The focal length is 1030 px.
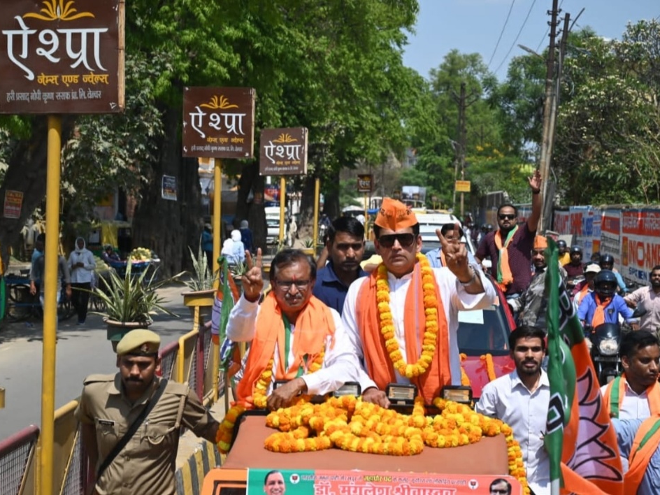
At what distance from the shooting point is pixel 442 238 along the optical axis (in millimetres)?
4750

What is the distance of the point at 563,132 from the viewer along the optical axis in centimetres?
3898

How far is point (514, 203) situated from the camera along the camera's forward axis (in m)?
44.0

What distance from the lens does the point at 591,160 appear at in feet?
119

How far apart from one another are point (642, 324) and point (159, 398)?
7.60m

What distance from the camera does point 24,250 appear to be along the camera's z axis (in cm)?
3700

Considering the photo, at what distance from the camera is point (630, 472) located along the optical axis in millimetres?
5135

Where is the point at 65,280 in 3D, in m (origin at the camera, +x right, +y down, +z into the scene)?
(-4.99, 0.63, 19.57)

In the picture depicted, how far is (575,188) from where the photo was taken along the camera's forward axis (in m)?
37.8

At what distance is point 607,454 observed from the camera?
4616 millimetres

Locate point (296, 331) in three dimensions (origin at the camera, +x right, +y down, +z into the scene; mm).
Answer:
(-173, 426, 5269)

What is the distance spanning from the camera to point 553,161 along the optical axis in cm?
3961

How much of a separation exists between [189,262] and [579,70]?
18.2 m

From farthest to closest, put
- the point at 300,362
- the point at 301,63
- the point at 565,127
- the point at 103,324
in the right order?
the point at 565,127 → the point at 301,63 → the point at 103,324 → the point at 300,362

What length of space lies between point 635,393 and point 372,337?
1.69 metres

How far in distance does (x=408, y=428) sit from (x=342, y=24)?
92.0 feet

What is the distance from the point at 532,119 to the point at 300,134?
33.4 meters

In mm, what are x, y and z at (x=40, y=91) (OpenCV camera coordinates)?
(-1607, -867, 5762)

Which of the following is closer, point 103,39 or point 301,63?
point 103,39

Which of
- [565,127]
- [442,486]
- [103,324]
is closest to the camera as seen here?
[442,486]

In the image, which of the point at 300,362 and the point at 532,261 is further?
the point at 532,261

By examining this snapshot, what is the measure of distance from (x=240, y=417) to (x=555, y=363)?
167cm
